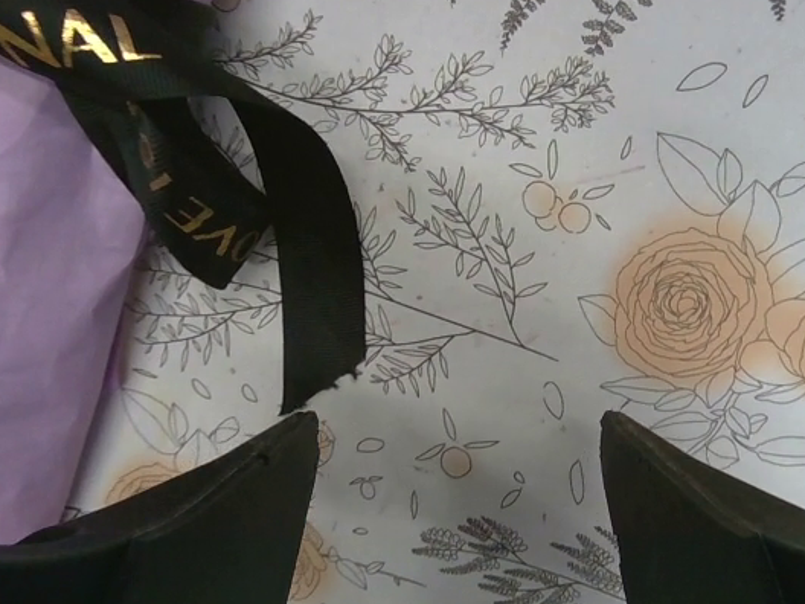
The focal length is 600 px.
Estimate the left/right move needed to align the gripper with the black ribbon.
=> Something like 6.1 cm to the left.
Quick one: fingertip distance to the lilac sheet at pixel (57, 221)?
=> approx 10.6 cm
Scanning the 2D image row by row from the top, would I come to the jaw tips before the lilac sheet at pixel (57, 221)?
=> No.
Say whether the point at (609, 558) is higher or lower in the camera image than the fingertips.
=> In the camera image, the point at (609, 558) appears lower than the fingertips.
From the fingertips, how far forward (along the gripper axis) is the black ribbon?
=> 3.0 cm or so.
